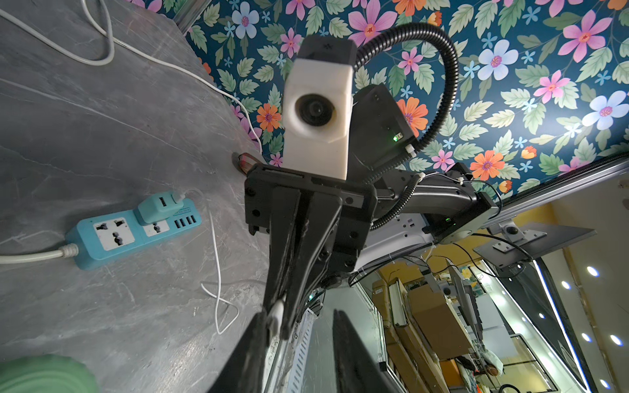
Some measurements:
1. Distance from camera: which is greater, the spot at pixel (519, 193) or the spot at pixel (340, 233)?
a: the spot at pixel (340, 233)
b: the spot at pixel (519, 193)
b
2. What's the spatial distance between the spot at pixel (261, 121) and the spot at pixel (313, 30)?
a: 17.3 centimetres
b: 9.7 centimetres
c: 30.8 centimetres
c
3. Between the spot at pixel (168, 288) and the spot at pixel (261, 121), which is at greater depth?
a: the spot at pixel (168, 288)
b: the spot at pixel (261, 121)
b
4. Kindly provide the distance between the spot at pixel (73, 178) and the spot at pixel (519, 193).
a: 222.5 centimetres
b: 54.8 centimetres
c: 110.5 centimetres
c
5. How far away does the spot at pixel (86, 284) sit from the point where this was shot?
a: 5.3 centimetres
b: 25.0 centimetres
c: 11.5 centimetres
b
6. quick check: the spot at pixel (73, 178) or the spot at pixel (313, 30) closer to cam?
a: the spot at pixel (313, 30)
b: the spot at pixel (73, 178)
b
